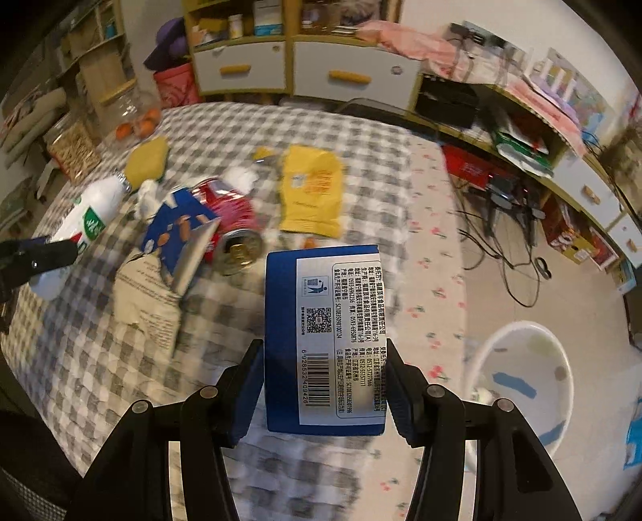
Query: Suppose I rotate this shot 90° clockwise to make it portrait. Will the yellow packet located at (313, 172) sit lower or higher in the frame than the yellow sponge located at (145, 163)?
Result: Lower
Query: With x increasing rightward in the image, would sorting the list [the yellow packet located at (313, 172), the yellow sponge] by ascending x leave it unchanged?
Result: No
